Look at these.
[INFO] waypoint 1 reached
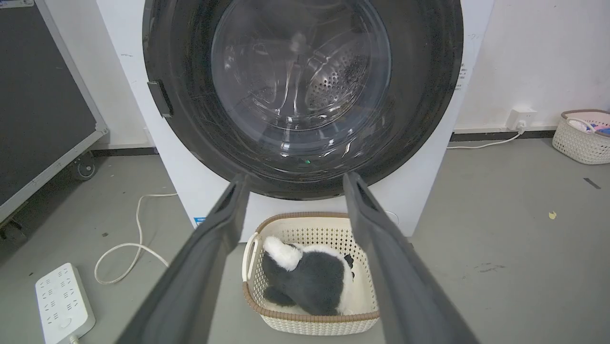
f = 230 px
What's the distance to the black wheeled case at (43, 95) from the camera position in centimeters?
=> I'd estimate 78.9 centimeters.
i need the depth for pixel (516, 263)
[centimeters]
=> Approximately 59.9 centimeters.
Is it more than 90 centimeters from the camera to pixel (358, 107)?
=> Nope
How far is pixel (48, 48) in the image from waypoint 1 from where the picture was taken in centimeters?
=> Its depth is about 80.3 centimeters.
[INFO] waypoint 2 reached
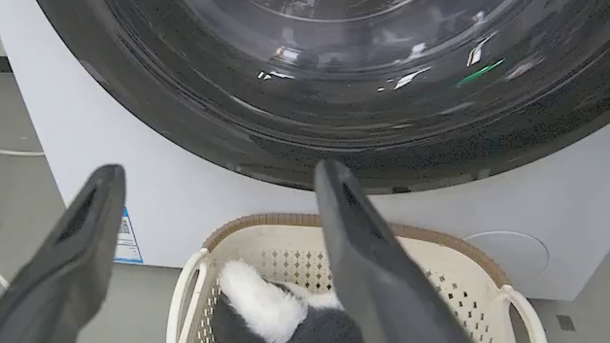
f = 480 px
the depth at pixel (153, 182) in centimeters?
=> Estimated at 50.3 centimeters.
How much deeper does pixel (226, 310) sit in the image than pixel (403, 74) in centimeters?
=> It's 8.5 centimeters deeper.
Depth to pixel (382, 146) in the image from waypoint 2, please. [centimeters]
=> 39.8 centimeters.
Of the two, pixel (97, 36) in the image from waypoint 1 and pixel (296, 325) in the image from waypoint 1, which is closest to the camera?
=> Pixel (296, 325) in the image from waypoint 1, by the look of it.
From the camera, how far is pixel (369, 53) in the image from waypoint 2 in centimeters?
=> About 41.6 centimeters.
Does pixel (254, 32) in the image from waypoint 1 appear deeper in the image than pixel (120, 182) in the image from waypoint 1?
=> Nope
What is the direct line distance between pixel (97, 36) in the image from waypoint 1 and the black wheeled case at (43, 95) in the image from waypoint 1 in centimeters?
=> That's roughly 28.8 centimeters.
